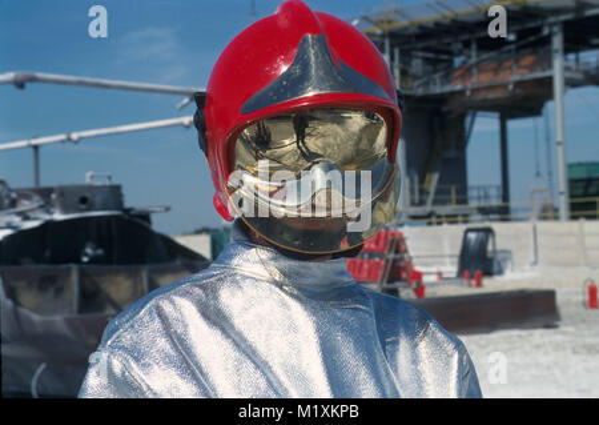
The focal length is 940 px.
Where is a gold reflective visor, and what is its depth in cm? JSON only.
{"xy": [313, 140], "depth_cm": 120.2}
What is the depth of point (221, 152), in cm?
125.2
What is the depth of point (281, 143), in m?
1.21
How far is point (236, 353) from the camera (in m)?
1.14
